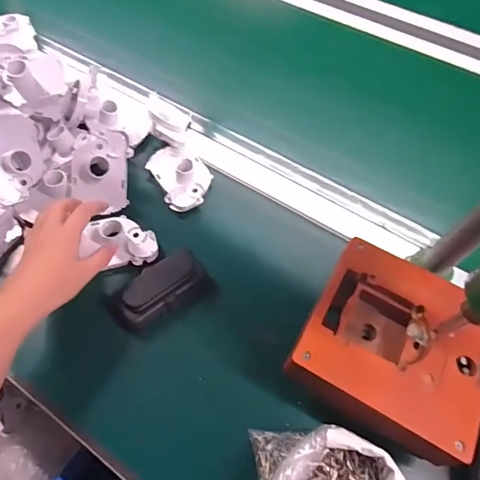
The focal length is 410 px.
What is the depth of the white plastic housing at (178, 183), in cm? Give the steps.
Edge pixels: (164, 147), (198, 205)
Real size ~ 8.8 cm
Size in the image = sqrt((198 - 164)**2 + (205 - 147)**2) = 67 px
Distance = focal length * real size / size in the image = 410 * 8.8 / 67 = 53.9 cm
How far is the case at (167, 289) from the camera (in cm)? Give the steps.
Edge pixels: (120, 315), (202, 265)
Real size ~ 10.4 cm
Size in the image = sqrt((202 - 120)**2 + (315 - 265)**2) = 96 px
Distance = focal length * real size / size in the image = 410 * 10.4 / 96 = 44.4 cm
